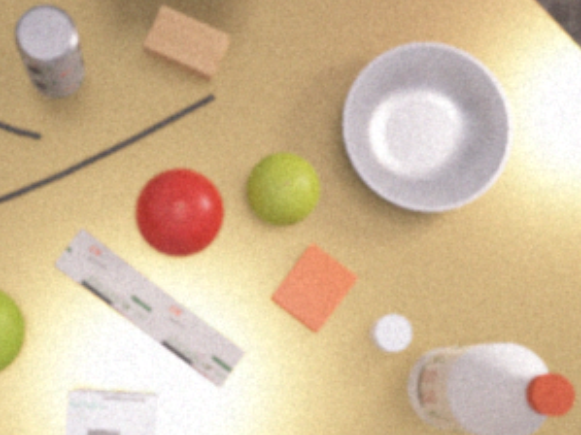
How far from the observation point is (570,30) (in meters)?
2.165

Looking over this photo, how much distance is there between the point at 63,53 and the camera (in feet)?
3.321

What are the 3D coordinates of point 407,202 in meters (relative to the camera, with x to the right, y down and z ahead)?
(0.107, -0.013, 1.126)

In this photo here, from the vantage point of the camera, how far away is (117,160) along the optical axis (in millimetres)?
1141

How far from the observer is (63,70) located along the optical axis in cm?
104.6

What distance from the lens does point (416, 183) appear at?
3.814 feet

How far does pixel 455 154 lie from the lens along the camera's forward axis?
3.855 ft

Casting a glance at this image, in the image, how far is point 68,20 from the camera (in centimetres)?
101.7

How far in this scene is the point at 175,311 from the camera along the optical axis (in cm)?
109.3
